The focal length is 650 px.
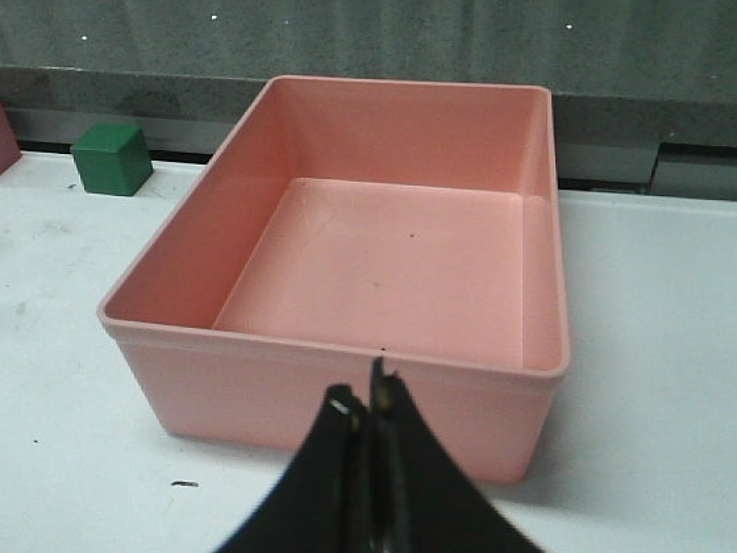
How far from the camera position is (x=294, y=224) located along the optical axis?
565 millimetres

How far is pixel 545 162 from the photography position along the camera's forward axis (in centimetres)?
46.4

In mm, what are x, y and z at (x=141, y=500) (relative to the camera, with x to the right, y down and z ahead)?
(-128, 126, 370)

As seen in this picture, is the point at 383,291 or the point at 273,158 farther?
the point at 273,158

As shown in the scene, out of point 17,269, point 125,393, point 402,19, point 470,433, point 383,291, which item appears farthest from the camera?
point 402,19

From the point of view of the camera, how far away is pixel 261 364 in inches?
13.06

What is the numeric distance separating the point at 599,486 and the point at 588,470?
10mm

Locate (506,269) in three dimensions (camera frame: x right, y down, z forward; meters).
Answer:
(0.108, -0.006, 0.513)

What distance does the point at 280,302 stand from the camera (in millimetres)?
489

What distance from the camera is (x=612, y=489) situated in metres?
0.369

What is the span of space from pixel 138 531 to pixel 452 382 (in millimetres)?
191

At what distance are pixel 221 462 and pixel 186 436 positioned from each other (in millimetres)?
31

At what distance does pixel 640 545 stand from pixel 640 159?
0.355 m

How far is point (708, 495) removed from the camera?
14.40 inches

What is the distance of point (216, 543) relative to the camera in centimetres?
35.0

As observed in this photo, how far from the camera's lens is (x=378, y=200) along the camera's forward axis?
590 mm

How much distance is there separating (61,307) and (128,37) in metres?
0.327

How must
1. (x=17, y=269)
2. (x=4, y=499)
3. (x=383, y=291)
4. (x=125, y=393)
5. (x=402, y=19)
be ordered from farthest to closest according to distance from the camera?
1. (x=402, y=19)
2. (x=17, y=269)
3. (x=383, y=291)
4. (x=125, y=393)
5. (x=4, y=499)

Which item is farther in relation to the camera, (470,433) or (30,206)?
(30,206)

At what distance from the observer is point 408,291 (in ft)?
1.625

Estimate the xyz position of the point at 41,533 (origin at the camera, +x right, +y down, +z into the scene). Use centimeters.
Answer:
(-17.8, 14.0, 35.6)

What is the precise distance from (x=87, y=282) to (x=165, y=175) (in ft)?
0.530
